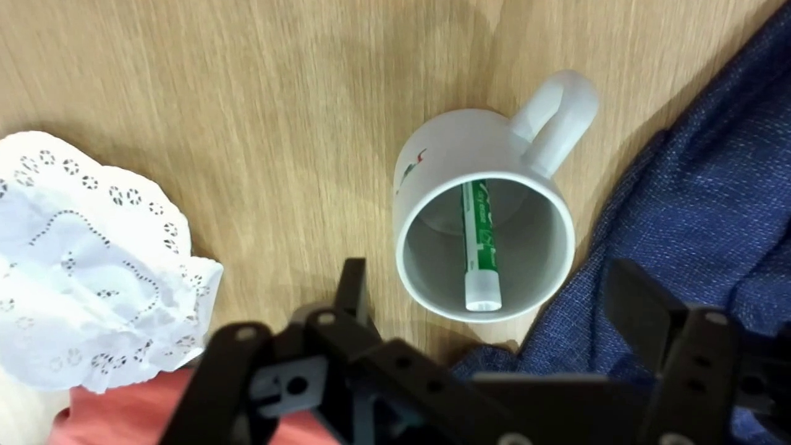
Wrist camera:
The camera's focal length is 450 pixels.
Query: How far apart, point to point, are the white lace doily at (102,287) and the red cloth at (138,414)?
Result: roughly 11.2cm
